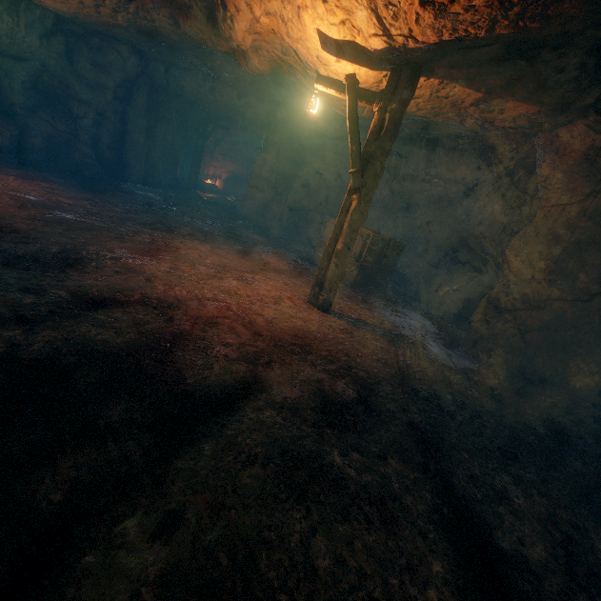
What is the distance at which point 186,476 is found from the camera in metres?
2.22

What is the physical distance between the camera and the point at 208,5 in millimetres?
6245

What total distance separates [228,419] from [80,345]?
1.77m

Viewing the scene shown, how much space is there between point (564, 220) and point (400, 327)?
3.83 metres

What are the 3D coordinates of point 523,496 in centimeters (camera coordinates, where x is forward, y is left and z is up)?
(333, -244, -215)

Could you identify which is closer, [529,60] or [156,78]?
[529,60]

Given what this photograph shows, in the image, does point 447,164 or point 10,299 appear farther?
point 447,164

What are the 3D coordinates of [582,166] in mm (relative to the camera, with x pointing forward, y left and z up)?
(5759, -5314, 2531)

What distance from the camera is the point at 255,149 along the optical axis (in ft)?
73.8

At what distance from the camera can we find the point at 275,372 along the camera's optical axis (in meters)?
3.95

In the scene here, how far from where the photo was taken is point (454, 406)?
15.4 feet

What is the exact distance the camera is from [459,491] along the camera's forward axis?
3074 millimetres

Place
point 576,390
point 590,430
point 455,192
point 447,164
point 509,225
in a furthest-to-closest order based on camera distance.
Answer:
point 455,192 > point 447,164 > point 509,225 > point 576,390 > point 590,430

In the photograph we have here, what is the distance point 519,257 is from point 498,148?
3.46 m

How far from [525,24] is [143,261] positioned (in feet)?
21.9

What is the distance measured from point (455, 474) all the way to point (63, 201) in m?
9.95

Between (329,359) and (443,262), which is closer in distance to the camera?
(329,359)

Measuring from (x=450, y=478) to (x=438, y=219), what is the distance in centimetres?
981

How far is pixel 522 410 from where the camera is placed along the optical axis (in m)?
5.23

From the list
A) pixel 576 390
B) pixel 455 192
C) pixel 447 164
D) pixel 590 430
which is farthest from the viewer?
pixel 455 192

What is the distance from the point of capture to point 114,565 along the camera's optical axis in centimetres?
168

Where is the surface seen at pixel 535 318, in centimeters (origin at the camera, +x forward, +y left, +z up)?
(643, -496, -38)

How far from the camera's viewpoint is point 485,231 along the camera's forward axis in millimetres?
9247
